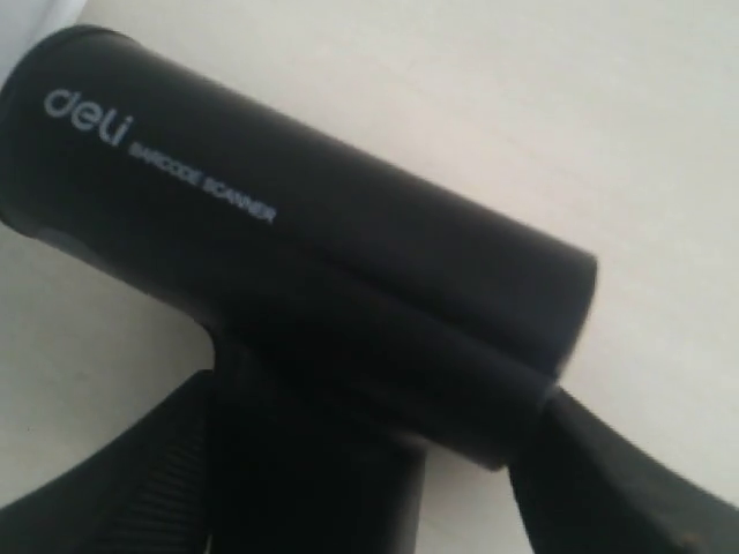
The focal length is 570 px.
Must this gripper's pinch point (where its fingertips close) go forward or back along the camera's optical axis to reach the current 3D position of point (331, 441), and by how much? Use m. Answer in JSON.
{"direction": "back", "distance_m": 0.025}

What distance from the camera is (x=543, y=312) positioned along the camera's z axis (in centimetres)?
8.0

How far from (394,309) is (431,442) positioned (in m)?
0.026

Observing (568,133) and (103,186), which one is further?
(568,133)

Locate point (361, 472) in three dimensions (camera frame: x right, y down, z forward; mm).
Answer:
(-1, 37, 96)

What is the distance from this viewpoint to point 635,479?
0.246 ft

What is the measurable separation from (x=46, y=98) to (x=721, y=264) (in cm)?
13.8

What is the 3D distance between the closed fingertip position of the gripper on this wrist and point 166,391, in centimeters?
5.7

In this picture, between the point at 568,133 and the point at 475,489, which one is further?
the point at 568,133

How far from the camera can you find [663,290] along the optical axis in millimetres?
130

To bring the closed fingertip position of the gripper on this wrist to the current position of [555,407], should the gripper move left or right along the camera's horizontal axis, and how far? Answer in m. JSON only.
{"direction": "right", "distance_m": 0.032}

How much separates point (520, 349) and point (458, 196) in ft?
0.085

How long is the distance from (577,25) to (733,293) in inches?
2.92

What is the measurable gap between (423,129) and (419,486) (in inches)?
3.37

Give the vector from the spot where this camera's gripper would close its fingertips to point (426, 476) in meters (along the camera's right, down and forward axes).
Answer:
(0.014, 0.018, 0.007)

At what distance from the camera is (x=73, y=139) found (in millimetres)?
88

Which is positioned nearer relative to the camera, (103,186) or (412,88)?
(103,186)

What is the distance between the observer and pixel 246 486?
0.075m

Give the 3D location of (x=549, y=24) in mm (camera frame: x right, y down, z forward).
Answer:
(46, -58, 146)

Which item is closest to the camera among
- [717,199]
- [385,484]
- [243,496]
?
[243,496]

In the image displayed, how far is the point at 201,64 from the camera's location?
0.530 feet

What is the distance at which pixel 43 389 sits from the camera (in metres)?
0.152

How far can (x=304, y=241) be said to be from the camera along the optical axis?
81 millimetres

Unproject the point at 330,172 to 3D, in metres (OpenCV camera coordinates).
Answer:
(-0.006, -0.012, 0.087)

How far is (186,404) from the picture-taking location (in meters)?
0.099

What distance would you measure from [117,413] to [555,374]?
0.380ft

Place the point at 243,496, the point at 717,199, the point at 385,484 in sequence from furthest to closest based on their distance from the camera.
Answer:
1. the point at 717,199
2. the point at 385,484
3. the point at 243,496
